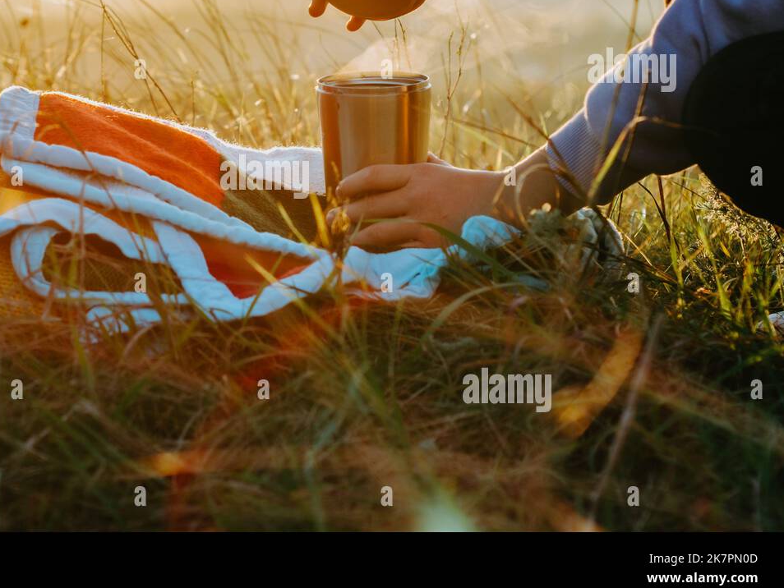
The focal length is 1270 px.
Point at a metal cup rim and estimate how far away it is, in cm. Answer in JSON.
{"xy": [371, 84], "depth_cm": 91.1}
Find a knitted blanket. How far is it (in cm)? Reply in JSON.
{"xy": [117, 214], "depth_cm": 88.5}
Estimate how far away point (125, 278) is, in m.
0.881
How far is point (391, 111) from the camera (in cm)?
90.4
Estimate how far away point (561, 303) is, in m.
0.855
